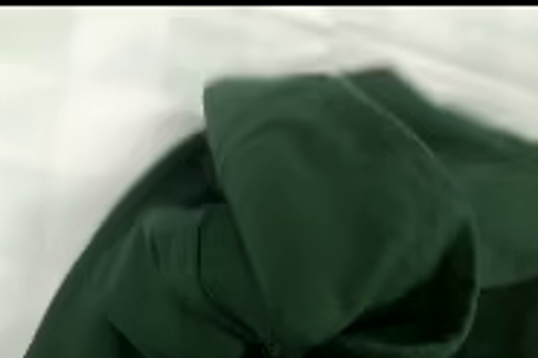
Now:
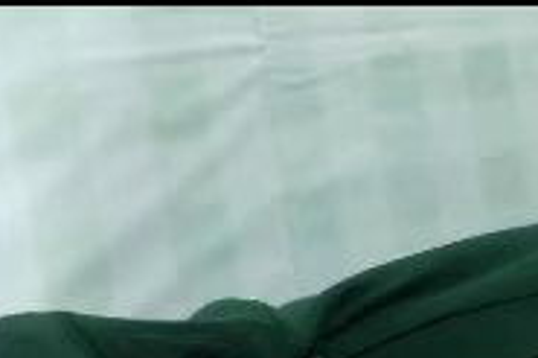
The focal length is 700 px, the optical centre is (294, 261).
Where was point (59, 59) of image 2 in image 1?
out of view
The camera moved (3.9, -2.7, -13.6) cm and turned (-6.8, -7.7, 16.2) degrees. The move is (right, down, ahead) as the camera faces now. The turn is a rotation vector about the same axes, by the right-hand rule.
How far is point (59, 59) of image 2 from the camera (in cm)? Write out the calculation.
Match in image 1: out of view, so can't triangulate
Depth by eye ≈ 41.2 cm
